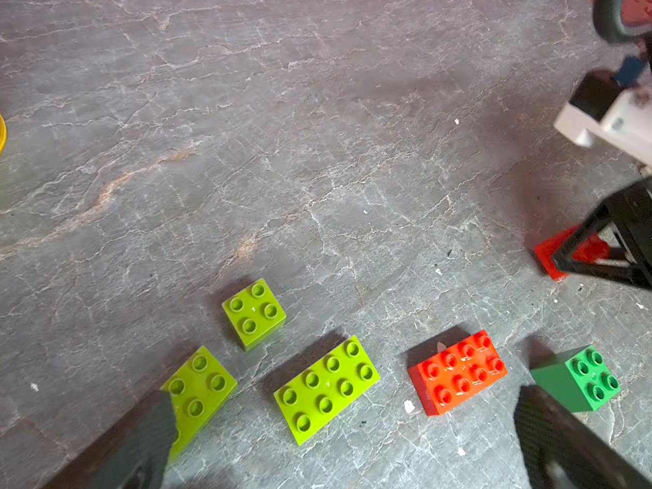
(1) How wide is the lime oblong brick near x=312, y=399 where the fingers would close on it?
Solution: 32 millimeters.
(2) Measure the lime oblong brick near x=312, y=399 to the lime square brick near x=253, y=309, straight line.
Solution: 65 millimeters.
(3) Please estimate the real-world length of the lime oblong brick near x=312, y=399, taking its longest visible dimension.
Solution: 63 millimeters.
